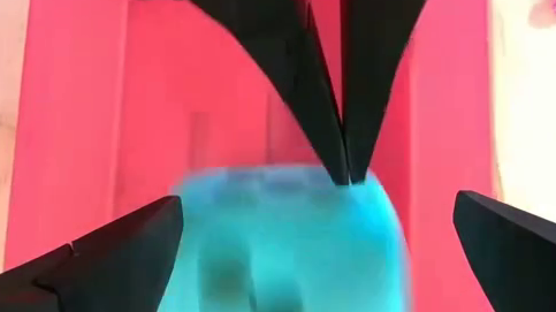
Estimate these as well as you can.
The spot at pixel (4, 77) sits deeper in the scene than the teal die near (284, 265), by 3.7in.
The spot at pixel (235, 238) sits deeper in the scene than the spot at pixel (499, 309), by 1.4in.
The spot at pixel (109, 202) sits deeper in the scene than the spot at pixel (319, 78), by 4.7in.
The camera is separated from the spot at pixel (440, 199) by 8.1in.
